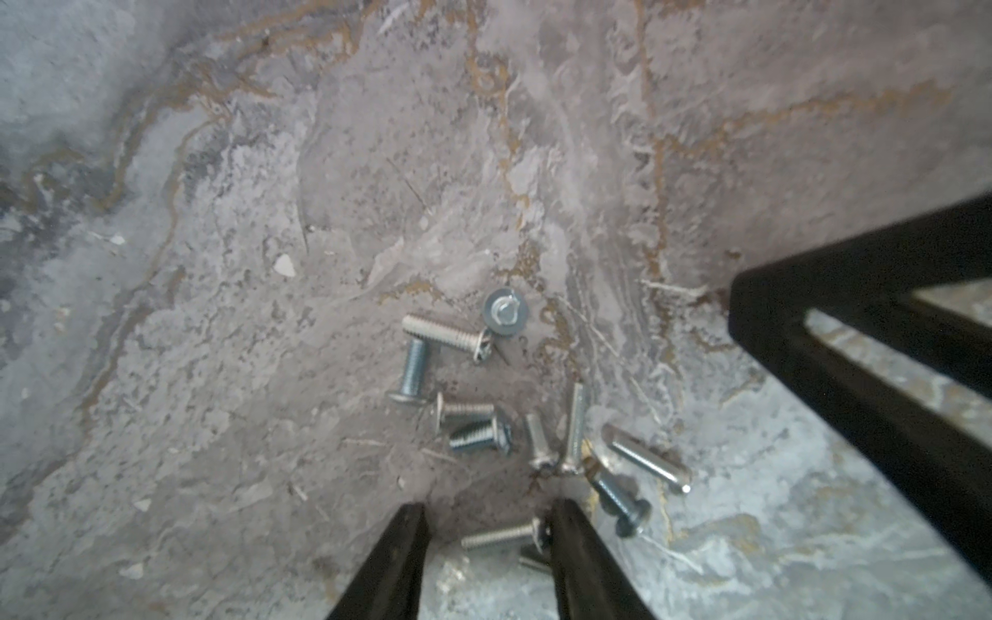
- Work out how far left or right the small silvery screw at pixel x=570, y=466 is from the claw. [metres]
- 0.022 metres right.
